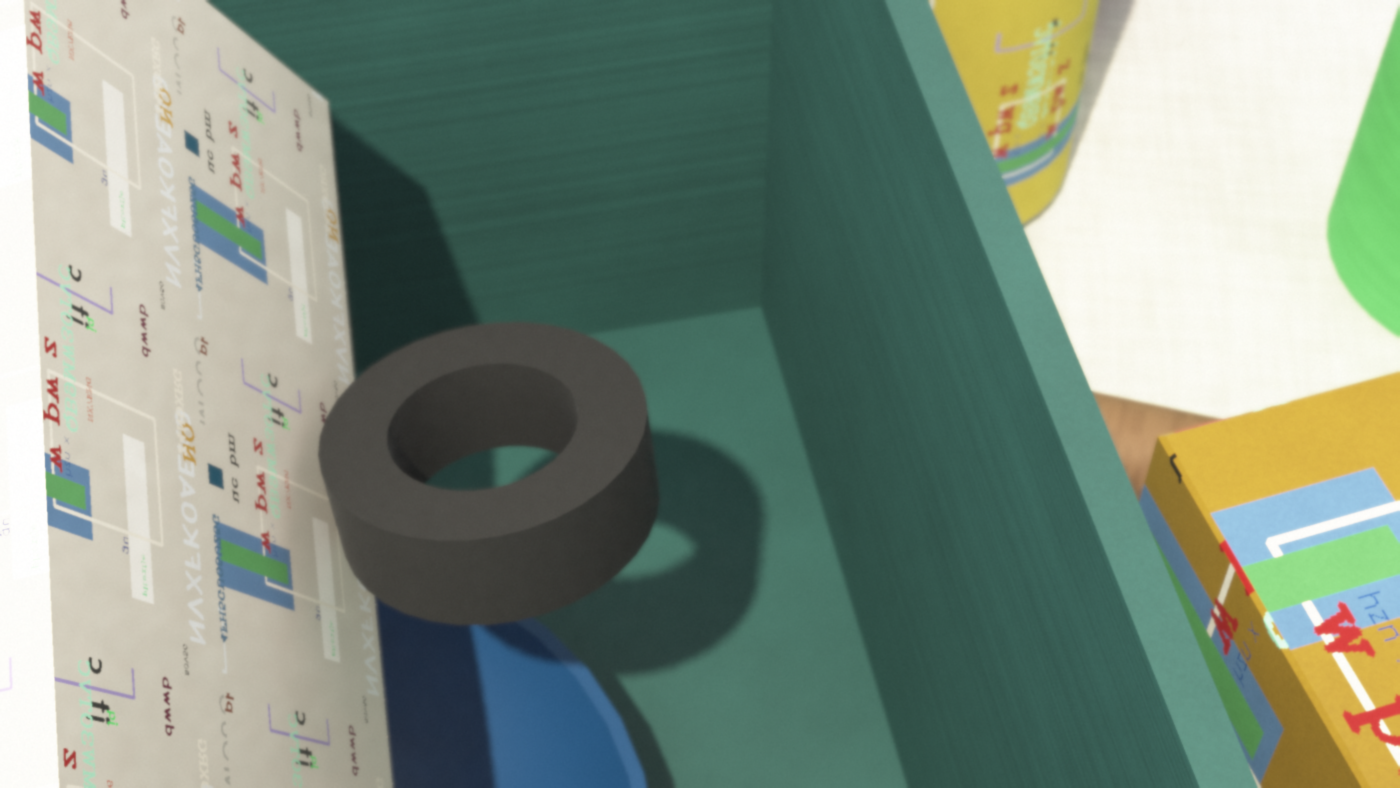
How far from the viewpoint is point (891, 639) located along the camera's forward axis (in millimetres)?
449

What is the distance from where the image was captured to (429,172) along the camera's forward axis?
1.581 feet

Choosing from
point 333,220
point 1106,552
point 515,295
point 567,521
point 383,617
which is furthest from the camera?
point 515,295

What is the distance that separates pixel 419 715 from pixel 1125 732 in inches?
7.80

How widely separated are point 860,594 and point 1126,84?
19.9cm

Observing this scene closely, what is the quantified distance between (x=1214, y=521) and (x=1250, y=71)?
1.011 feet

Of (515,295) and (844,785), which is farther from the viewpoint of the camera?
(515,295)

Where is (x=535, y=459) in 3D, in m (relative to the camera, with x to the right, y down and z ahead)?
(-0.040, 0.016, 0.513)

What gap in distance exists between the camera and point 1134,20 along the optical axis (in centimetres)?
61.5

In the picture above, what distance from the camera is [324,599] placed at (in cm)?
35.4

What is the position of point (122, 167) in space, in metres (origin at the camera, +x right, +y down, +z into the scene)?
(-0.087, -0.034, 0.322)

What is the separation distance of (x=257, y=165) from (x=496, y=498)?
7.6 cm

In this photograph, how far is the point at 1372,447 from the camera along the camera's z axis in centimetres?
33.3

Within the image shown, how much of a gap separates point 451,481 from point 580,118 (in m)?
0.09

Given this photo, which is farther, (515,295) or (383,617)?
(515,295)

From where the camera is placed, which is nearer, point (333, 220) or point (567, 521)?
point (567, 521)

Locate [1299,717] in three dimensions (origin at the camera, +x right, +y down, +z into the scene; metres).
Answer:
(0.087, 0.047, 0.311)

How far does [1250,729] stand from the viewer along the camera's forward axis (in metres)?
0.33

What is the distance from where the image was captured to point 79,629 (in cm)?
28.3

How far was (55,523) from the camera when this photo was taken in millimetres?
283

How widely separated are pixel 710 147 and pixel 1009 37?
75 mm

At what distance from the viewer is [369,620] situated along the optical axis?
36.8 centimetres

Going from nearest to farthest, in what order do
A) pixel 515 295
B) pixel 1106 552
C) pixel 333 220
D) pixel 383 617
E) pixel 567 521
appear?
1. pixel 1106 552
2. pixel 567 521
3. pixel 333 220
4. pixel 383 617
5. pixel 515 295
